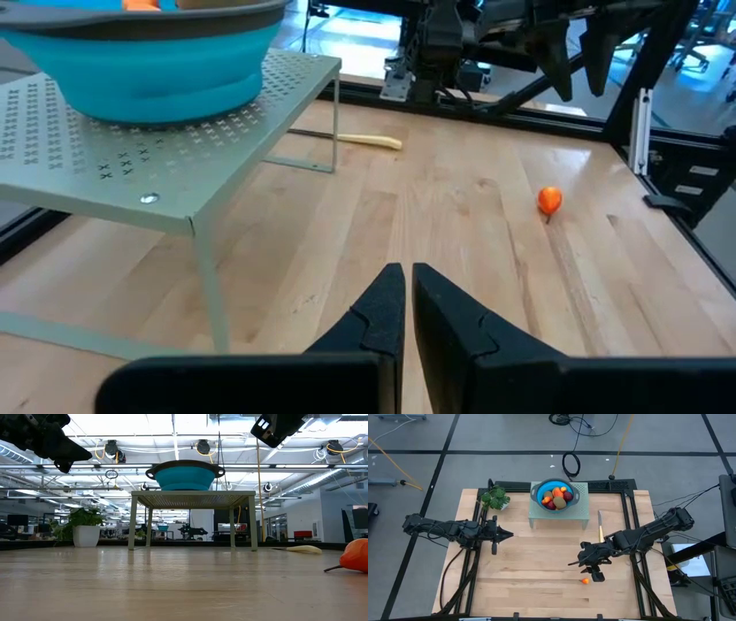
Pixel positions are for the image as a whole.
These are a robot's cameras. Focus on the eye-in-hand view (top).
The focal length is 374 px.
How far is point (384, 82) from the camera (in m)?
0.764
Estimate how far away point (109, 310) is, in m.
0.313
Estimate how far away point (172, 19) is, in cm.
19.5
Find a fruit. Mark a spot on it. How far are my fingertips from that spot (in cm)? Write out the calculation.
Where the fingertips would meet: at (406, 275), depth ~ 11.0 cm
Fruit: at (550, 201), depth ~ 47.7 cm
Ahead = object depth - fingertip depth = 47.7 - 11.0 = 36.7 cm
Right of the fingertips ~ 22.0 cm
Down from the fingertips ~ -3.1 cm
Straight-line distance = sqrt(ahead**2 + right**2 + down**2) = sqrt(36.7**2 + 22.0**2 + (-3.1)**2) = 42.9 cm
